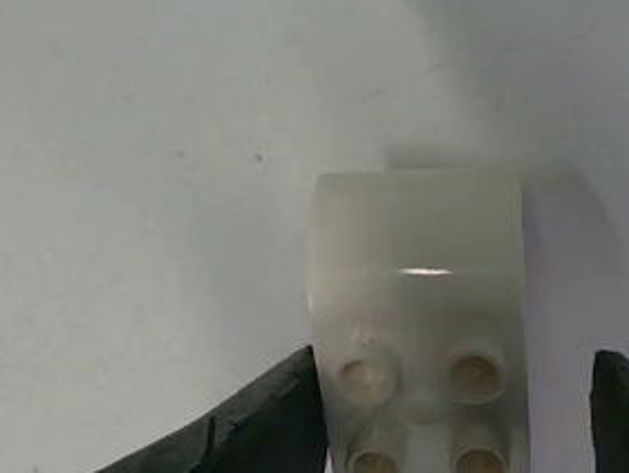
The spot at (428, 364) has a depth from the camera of 12.8 centimetres.
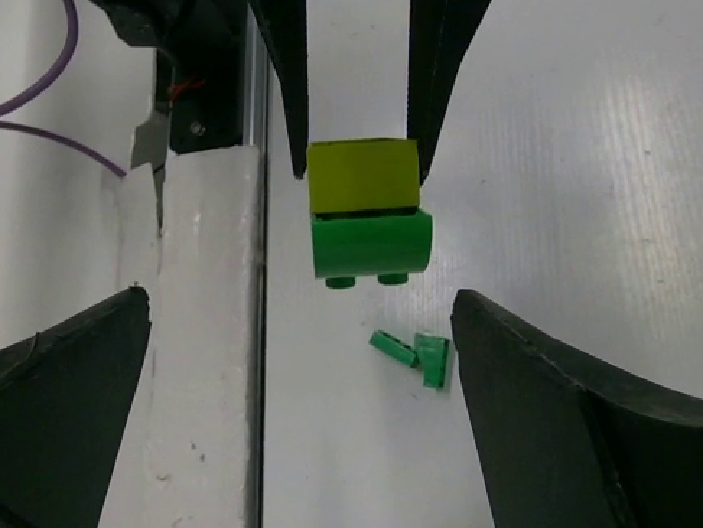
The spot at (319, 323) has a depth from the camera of 40.9 centimetres.
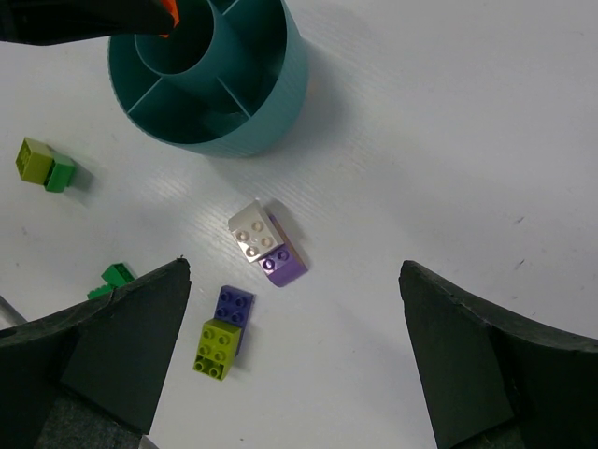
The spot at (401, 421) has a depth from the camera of 33.1 centimetres.
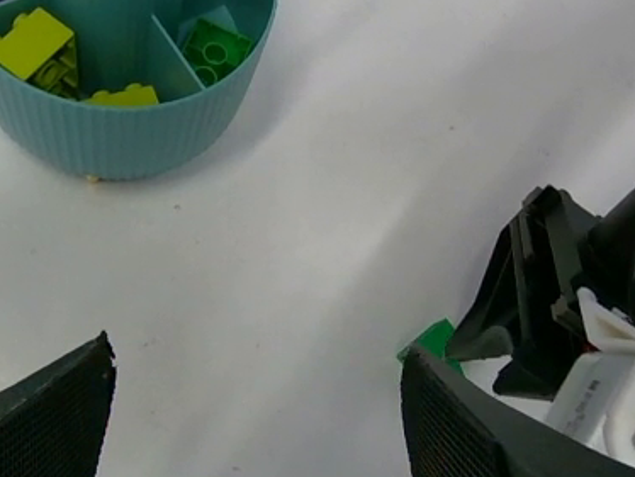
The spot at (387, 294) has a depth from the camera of 38.2 centimetres.
